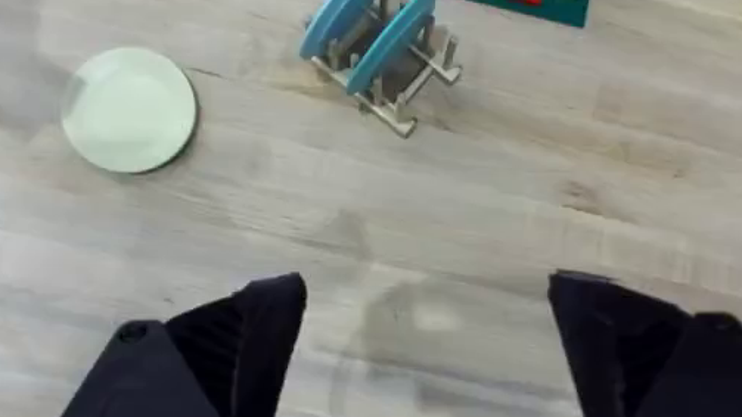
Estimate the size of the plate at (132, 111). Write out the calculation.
True size ≈ 12.1 cm
Edges: (70, 90), (196, 132)
Size in the image = √((196 − 70)² + (132 − 90)²) = 133 px
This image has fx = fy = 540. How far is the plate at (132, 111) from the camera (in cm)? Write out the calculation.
Depth = focal length × true size ÷ size in the image = 540 × 12.1 ÷ 133 = 49.1 cm
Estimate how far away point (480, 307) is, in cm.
50.0
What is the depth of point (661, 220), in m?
0.519
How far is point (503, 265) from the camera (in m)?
0.505
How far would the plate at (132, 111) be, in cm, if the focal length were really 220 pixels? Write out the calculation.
Depth = focal length × true size ÷ size in the image = 220 × 12.1 ÷ 133 = 20.0 cm
